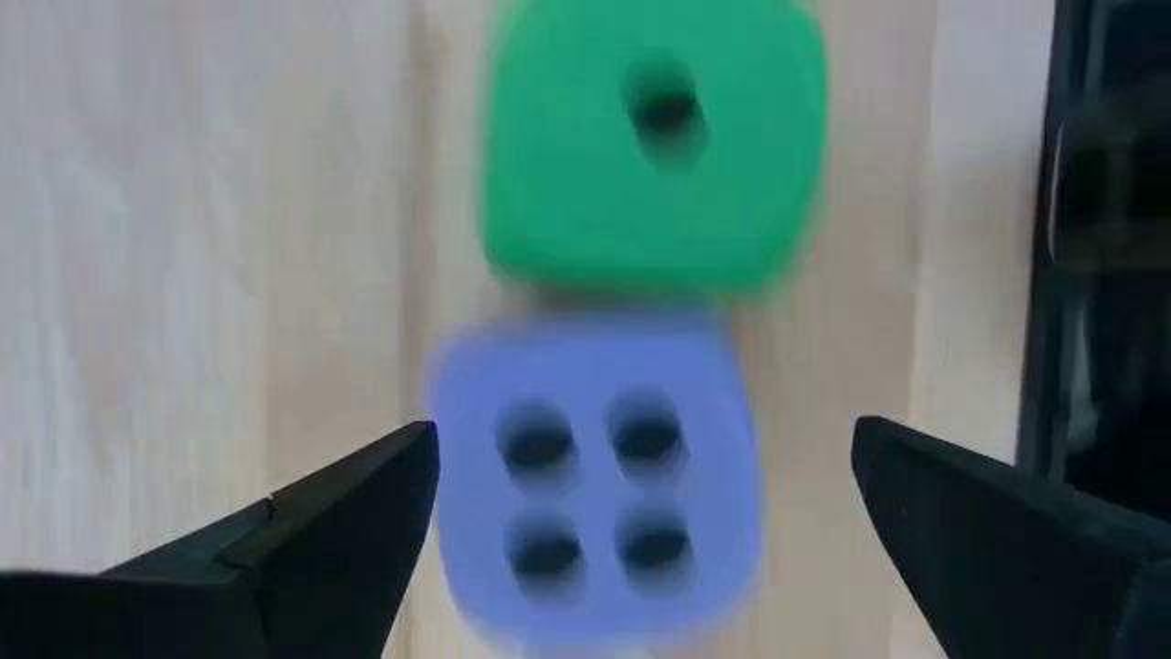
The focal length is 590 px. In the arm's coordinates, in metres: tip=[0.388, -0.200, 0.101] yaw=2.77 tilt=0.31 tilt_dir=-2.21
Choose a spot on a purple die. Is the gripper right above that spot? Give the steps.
Purple die: at (595, 478)
Spot straight below the gripper: (631, 420)
Offset right in the picture ~ -0.008 m
Offset up in the picture ~ -0.013 m
Picture right, in the arm's axes = (cos(yaw), sin(yaw)) = (cos(2.77), sin(2.77)) = (-0.932, 0.363)
Picture up, in the arm's axes = (-sin(yaw), cos(yaw)) = (-0.363, -0.932)
Move = offset right * picture right + offset up * picture up = -0.008 * (-0.932, 0.363) + (-0.013) * (-0.363, -0.932) = (0.012, 0.009) m
Goal = tip + move = (0.388, -0.200) + (0.012, 0.009) = (0.400, -0.191) m
Distance to move = sqrt(0.012**2 + 0.009**2) = 0.015 m
Lined up (within 0.02 m)? 0.015 < 0.02, so yes
